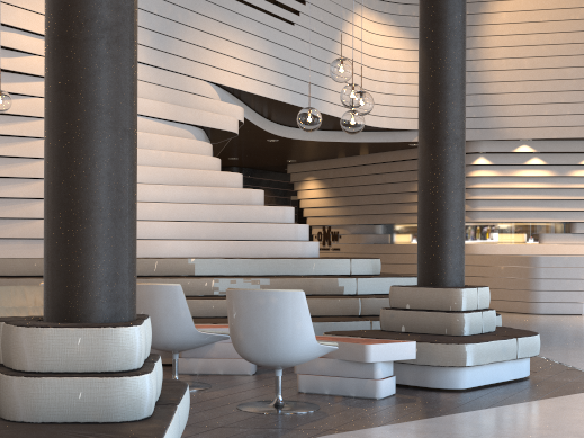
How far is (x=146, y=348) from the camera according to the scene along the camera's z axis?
413 centimetres

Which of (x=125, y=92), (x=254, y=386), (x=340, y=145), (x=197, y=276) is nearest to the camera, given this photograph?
(x=125, y=92)

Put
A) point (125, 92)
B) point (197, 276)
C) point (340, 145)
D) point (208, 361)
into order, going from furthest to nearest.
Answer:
1. point (340, 145)
2. point (197, 276)
3. point (208, 361)
4. point (125, 92)

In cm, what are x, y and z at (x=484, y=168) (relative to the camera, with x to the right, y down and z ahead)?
(308, -81, 1602)

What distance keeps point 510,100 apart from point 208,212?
7347 millimetres

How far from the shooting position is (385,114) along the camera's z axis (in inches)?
614

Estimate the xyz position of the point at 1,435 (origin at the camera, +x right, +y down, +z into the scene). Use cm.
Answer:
(-101, 75, 341)

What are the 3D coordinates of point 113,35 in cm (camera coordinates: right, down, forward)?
(-71, -72, 393)

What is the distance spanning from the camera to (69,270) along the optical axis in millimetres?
3866

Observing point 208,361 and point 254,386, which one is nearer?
point 254,386

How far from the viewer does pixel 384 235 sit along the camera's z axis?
18480 millimetres

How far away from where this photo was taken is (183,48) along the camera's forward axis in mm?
10782

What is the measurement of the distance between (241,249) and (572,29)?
8.02 metres

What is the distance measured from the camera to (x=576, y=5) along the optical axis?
15325 millimetres

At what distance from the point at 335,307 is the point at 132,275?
209 inches

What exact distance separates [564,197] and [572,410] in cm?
1035

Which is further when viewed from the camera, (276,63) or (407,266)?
(407,266)

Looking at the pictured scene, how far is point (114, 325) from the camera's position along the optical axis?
147 inches

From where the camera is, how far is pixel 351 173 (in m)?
18.6

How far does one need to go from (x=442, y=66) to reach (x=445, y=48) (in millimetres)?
142

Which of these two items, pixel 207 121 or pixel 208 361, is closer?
pixel 208 361

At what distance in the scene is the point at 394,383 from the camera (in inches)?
269

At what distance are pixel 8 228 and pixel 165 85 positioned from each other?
2550mm
